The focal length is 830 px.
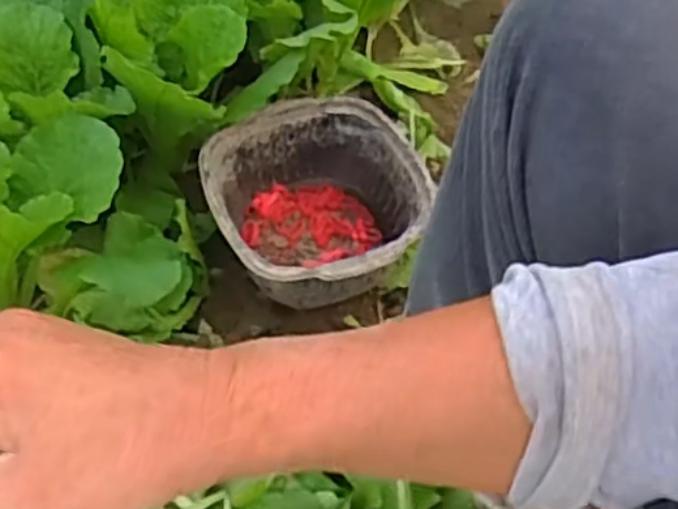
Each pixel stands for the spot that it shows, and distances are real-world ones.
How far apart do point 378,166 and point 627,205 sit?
0.45 meters

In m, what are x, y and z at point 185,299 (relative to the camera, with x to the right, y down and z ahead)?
(-0.135, 0.039, 0.730)

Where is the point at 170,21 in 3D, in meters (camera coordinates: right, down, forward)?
(-0.157, -0.216, 0.751)

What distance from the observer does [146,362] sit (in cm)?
28.3

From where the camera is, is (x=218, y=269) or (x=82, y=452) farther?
(x=218, y=269)

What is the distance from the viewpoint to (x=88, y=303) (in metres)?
0.68

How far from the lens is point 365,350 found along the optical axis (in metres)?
0.29

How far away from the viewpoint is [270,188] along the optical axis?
2.665ft

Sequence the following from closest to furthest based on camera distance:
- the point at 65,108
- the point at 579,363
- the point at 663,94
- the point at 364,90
1. the point at 579,363
2. the point at 663,94
3. the point at 65,108
4. the point at 364,90

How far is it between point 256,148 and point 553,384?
530mm

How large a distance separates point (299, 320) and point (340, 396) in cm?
48.4

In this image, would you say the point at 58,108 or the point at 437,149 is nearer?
the point at 58,108

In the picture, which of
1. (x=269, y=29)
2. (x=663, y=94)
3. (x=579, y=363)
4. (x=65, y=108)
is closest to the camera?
(x=579, y=363)

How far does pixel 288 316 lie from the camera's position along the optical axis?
76.6 centimetres

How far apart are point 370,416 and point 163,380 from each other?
0.231ft

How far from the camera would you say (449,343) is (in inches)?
11.94

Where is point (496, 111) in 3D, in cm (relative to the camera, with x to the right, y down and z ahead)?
(7.6, -6.9, 39.9)

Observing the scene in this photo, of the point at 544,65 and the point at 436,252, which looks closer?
the point at 544,65

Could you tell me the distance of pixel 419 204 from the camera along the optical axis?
0.74m

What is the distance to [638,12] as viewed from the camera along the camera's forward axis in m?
0.36

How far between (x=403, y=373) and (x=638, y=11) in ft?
0.64

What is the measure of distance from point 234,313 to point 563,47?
18.43 inches

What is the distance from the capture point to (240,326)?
754mm
